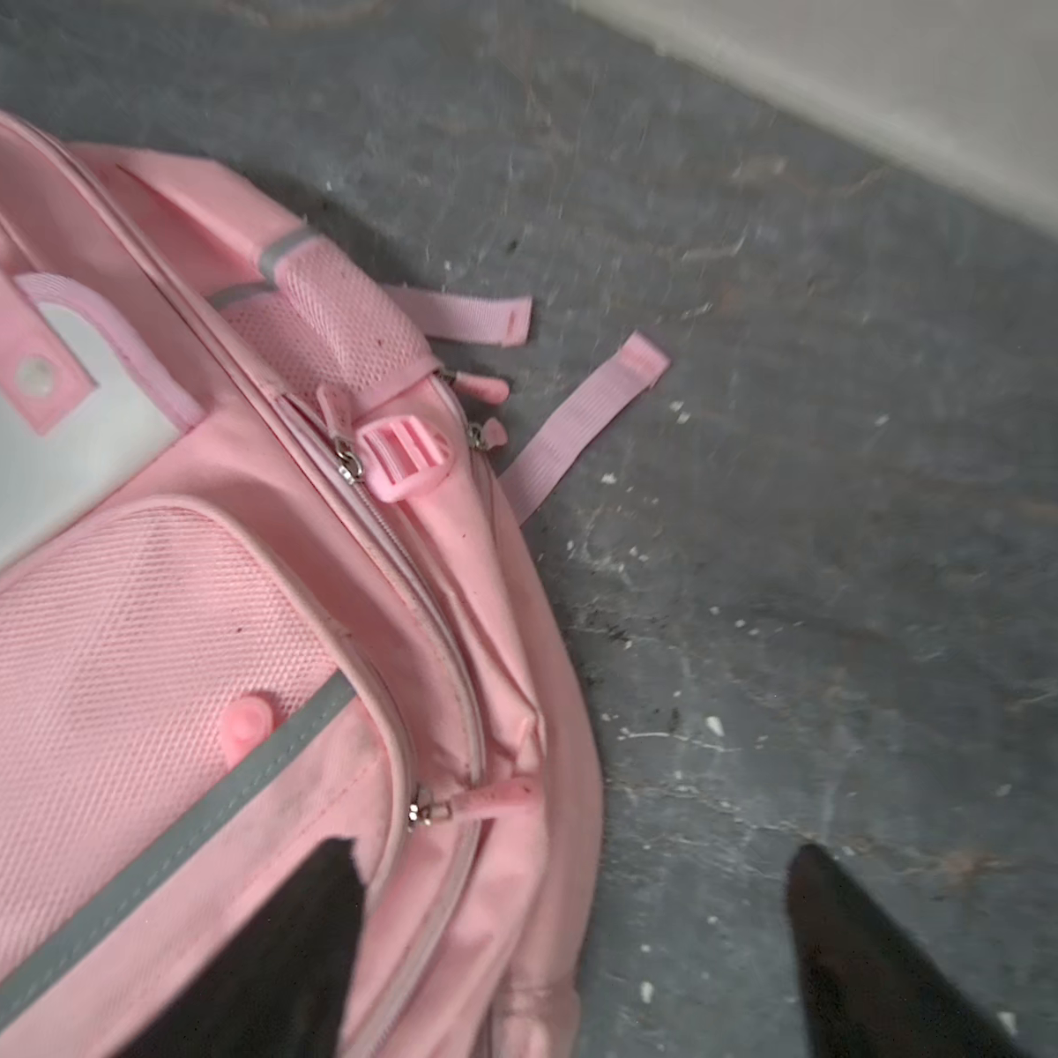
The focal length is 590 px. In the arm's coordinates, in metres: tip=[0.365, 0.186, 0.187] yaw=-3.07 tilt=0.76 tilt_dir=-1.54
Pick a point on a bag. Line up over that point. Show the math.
Bag: pixel (160, 637)
Where the gripper would land: (556, 787)
Error right in the picture ≈ -0.127 m
Error up in the picture ≈ 0.046 m
Picture right, in the arm's axes = (cos(yaw), sin(yaw)) = (cos(-3.07), sin(-3.07)) = (-0.997, -0.072)
Picture up, in the arm's axes = (-sin(yaw), cos(yaw)) = (0.072, -0.997)
Move = error right * picture right + error up * picture up = -0.127 * (-0.997, -0.072) + 0.046 * (0.072, -0.997) = (0.130, -0.037) m
New position = tip + move = (0.365, 0.186) + (0.130, -0.037) = (0.495, 0.149) m
Length of the move = sqrt(0.130^2 + (-0.037)^2) = 0.135 m
Lined up to begin with (within 0.02 m)? 0.135 >= 0.02, so no
